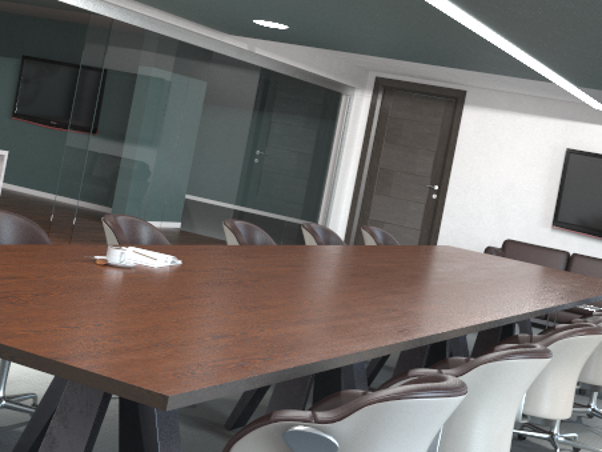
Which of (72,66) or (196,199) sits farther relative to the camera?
(72,66)

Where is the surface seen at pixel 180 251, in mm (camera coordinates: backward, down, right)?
(-4833, 103, -494)

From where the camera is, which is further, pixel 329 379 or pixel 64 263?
pixel 329 379

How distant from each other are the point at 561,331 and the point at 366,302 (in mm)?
893

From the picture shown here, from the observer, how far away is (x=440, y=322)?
4.22 meters

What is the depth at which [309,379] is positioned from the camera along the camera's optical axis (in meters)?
4.70

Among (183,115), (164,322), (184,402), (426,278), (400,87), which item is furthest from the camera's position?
(400,87)

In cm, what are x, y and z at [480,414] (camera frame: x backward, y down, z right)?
(-351, 54, 52)

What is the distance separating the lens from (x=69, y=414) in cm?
328

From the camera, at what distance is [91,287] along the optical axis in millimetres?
3395

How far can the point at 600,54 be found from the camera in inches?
258

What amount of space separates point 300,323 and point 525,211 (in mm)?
9140

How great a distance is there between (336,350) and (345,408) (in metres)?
0.59

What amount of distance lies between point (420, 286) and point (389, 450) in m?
2.80

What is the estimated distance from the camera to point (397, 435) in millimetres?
2603

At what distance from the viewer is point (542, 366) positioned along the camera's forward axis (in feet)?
11.7

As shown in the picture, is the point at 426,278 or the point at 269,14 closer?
the point at 426,278

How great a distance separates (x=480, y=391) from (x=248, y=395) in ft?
5.41

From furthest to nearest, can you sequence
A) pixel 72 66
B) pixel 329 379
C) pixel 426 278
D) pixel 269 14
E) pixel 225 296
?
pixel 72 66, pixel 269 14, pixel 426 278, pixel 329 379, pixel 225 296

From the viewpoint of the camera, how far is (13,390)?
194 inches

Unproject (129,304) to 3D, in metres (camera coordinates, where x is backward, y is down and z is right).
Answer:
(-3.23, 0.21, -0.47)

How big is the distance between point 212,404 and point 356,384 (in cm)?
89

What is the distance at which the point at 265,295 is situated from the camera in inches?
157
